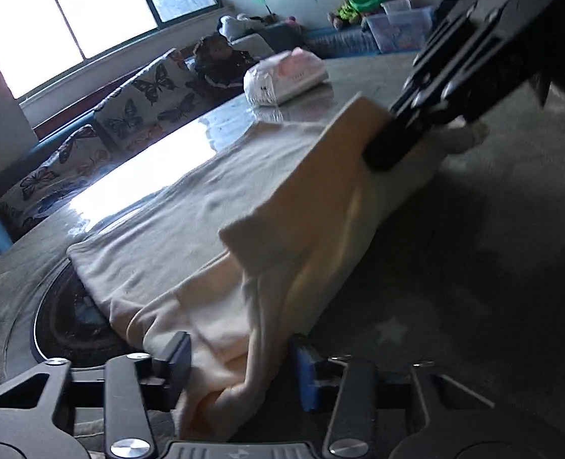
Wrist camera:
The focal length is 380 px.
- What's the camera's distance to point (155, 189) (millimetres)? Digits only.
= 446
- Please tell me the depth of point (507, 265) as seen from the camera. In millimetres, please. Digits only.
= 177
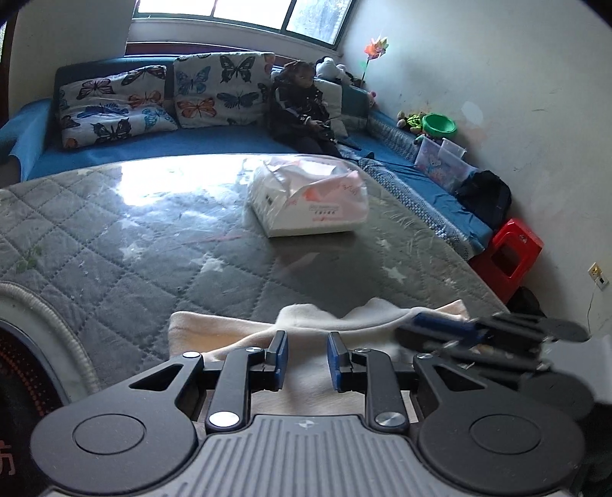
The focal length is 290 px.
- What's the camera's distance to point (502, 87) (millimetres)? Digits only.
= 1333
- Please tell me the depth of point (286, 75) as seen from the camera. In millimetres, please. Digits only.
= 1466
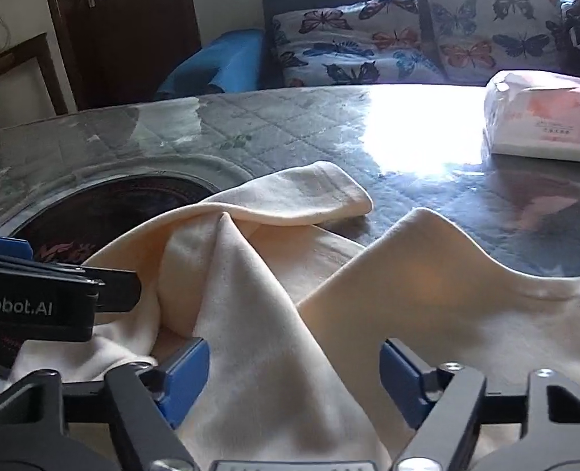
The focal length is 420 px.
- What's the camera's distance to point (242, 347) (millimetres)? Digits only.
= 174
- Please tell me the depth of point (363, 396) as seen from the camera. In millimetres, please. Digits only.
= 171
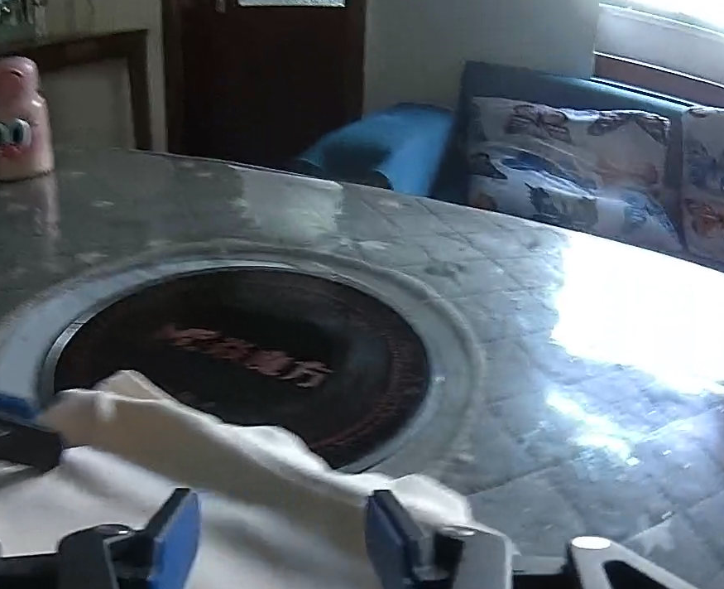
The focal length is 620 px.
- What's the camera's distance to point (14, 533) (millimetres)? Digits only.
= 189
- Please tell me the depth of point (244, 402) as seen from the camera. In millimetres, please. Digits only.
= 321
